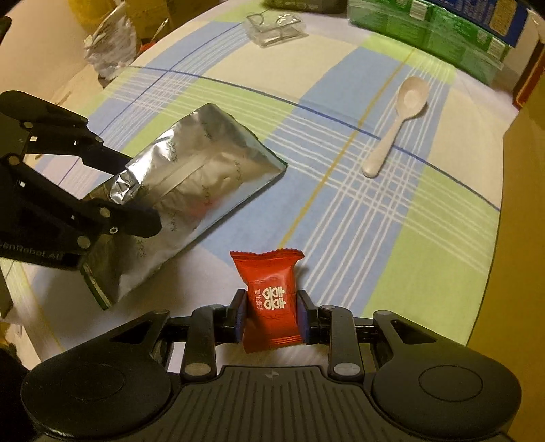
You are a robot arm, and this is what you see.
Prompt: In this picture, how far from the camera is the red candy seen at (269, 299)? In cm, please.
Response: Maybe 13.2 cm.

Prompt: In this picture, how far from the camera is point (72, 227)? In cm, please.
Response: Maybe 9.2 cm.

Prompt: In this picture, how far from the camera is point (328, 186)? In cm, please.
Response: Maybe 20.1 cm.

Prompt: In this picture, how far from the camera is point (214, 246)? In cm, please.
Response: Maybe 19.2 cm.

